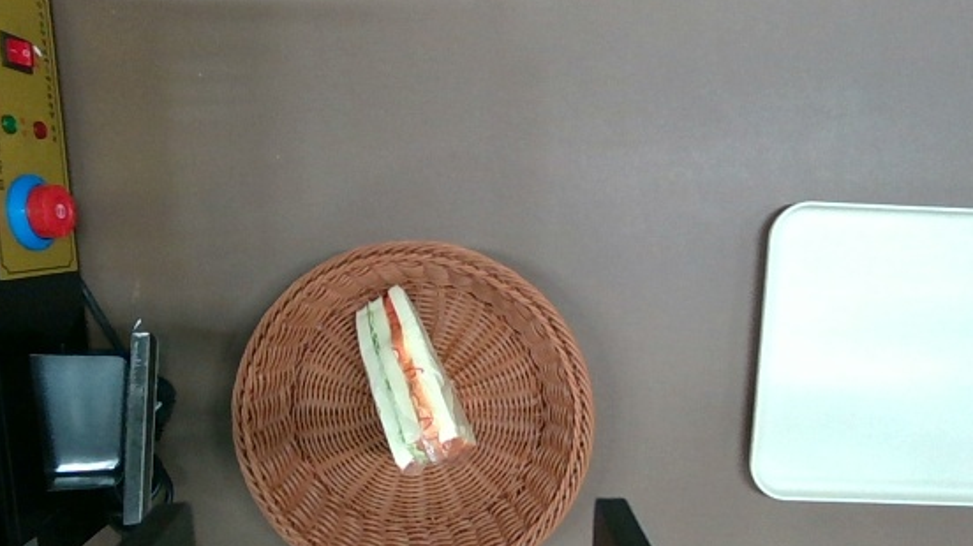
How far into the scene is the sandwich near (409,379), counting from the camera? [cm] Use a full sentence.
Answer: The sandwich near (409,379) appears at a camera distance of 51.2 centimeters.
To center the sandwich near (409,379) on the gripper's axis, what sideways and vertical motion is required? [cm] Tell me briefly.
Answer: It's 4.2 centimeters left and 7.8 centimeters down.
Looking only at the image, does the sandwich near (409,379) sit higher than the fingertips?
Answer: Yes.
